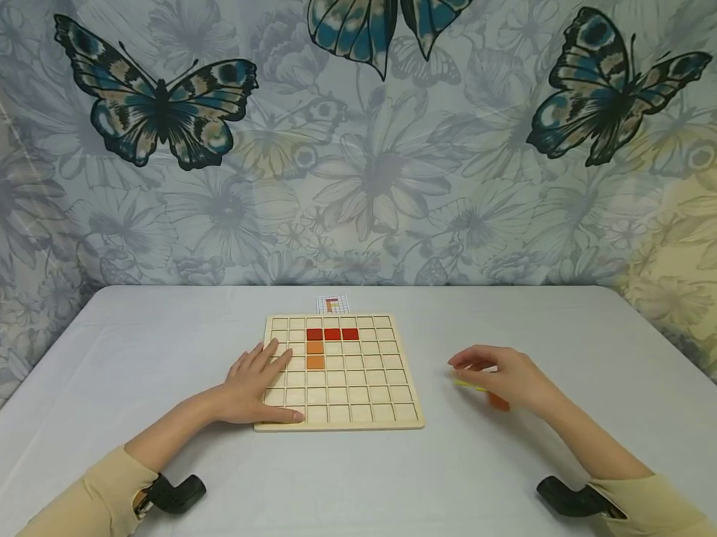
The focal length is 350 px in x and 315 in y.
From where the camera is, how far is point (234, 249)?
63.1 centimetres

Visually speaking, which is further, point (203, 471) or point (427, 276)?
point (427, 276)

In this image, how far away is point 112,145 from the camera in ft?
1.484

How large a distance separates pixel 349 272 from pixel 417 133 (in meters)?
0.298

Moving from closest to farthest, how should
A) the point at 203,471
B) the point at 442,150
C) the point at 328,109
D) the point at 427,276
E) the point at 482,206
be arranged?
the point at 203,471 < the point at 328,109 < the point at 442,150 < the point at 482,206 < the point at 427,276

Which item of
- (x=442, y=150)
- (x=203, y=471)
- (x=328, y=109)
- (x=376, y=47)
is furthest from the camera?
(x=442, y=150)

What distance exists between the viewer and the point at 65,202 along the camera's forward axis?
1.706ft

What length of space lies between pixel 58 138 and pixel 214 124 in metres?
0.221

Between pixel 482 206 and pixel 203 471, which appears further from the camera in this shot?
pixel 482 206

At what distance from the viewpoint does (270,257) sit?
0.649 m

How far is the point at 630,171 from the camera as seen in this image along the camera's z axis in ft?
2.040

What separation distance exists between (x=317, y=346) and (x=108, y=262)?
429mm

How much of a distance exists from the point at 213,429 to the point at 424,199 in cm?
48.3

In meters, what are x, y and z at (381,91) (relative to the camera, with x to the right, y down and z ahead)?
(0.028, -0.255, 0.460)

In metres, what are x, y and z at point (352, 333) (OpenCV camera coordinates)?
(-0.012, 0.121, 0.584)

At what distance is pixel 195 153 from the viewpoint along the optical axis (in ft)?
1.642

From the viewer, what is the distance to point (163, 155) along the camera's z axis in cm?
47.9

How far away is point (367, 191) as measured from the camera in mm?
561

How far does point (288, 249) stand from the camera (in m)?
0.648

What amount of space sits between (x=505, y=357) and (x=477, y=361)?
0.054 m

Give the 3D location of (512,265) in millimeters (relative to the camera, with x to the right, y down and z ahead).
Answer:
(292, -6, 713)

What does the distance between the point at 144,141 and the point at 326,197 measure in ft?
0.927

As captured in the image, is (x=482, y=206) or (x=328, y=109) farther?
(x=482, y=206)
